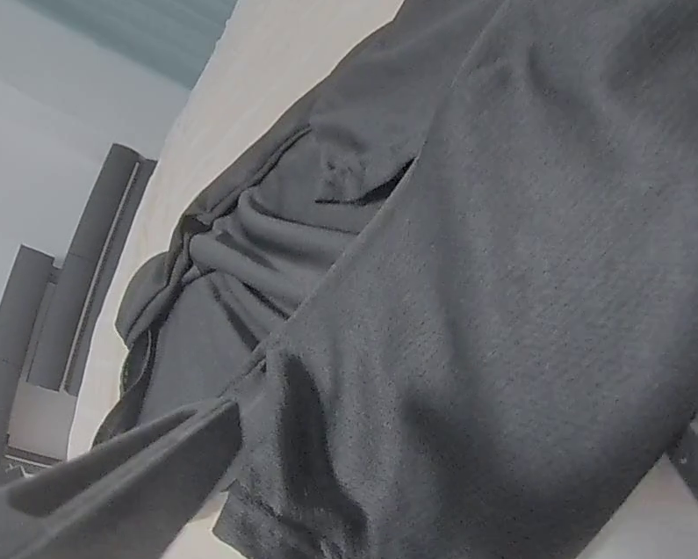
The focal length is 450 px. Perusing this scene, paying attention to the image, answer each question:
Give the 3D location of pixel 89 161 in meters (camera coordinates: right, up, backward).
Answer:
(-1.330, 0.533, -2.133)

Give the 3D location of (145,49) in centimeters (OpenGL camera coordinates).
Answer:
(-111.0, 113.4, -212.1)

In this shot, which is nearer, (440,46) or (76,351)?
(440,46)

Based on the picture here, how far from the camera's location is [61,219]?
206.6 cm

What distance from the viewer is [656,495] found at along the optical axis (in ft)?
0.262

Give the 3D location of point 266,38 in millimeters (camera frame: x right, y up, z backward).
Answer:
(-107, 282, -498)

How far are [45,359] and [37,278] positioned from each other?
0.361 meters

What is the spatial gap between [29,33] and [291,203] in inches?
101.39

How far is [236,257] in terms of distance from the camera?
0.912ft

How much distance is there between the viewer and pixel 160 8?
1838 mm

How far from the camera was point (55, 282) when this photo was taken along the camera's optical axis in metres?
1.990

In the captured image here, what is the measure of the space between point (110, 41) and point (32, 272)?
3.965 ft

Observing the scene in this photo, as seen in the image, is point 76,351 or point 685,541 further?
point 76,351

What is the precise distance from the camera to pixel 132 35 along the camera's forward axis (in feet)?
6.654

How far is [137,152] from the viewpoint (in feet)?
7.387

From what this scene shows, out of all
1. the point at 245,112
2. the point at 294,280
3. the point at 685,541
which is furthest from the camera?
the point at 245,112

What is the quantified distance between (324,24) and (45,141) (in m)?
2.287

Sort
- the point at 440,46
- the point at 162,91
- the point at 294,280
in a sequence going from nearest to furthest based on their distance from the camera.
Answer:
the point at 440,46, the point at 294,280, the point at 162,91

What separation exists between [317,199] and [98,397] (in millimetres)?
576

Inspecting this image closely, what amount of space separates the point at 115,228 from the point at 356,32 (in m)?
2.156

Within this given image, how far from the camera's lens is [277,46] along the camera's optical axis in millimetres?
431

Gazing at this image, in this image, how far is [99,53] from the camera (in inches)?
83.37

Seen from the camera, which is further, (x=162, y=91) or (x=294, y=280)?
(x=162, y=91)
